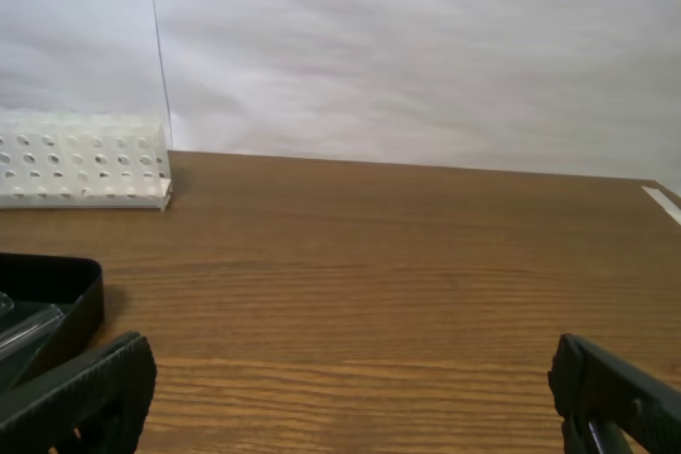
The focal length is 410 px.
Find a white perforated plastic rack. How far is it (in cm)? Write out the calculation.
Location: (48, 159)
Edges: (61, 113), (62, 207)
Span in pixels = √((62 − 61)² + (207 − 113)²) = 94 px
Physical span ≈ 9.9 cm
Distance from the camera = focal length × physical span / span in pixels = 410 × 9.9 / 94 = 43.2 cm
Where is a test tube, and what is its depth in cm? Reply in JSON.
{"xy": [18, 338], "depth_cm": 30.2}
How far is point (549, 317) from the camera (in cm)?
38.3
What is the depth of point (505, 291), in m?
0.41
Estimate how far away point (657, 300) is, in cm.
42.0
